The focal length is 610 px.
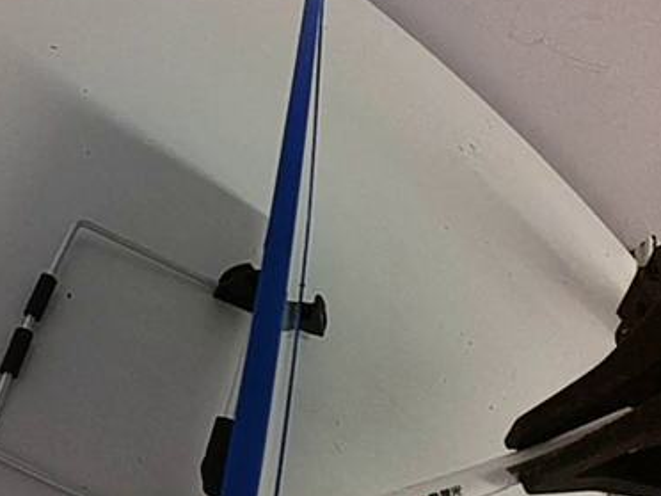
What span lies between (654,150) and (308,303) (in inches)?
22.71

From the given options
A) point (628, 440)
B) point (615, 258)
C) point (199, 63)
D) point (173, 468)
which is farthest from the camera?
point (615, 258)

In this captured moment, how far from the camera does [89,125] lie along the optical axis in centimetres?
40.2

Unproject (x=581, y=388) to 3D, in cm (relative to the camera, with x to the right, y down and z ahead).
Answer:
(7.9, 4.2, 17.3)

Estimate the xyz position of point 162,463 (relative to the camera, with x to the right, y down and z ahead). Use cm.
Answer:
(-8.7, 11.4, 29.7)

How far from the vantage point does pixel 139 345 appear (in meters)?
0.329

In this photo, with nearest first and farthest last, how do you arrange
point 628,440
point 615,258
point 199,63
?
point 628,440 → point 199,63 → point 615,258

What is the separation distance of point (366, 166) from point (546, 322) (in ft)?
0.757

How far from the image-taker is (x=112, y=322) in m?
0.328

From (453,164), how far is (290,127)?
50.4cm

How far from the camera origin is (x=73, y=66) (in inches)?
16.85

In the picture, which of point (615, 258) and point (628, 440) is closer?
point (628, 440)

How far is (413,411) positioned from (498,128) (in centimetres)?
46.0

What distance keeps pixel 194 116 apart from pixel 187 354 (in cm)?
20.8

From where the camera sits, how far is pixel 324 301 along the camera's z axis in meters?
0.425

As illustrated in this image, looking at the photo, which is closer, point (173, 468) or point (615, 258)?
point (173, 468)

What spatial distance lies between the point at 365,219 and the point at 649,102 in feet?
1.547

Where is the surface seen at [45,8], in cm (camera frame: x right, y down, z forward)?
(-23.7, -21.0, 45.1)

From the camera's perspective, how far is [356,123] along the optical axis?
1.902ft

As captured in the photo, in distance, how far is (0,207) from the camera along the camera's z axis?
327mm

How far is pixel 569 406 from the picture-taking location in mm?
172

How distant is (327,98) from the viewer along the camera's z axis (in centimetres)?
57.8
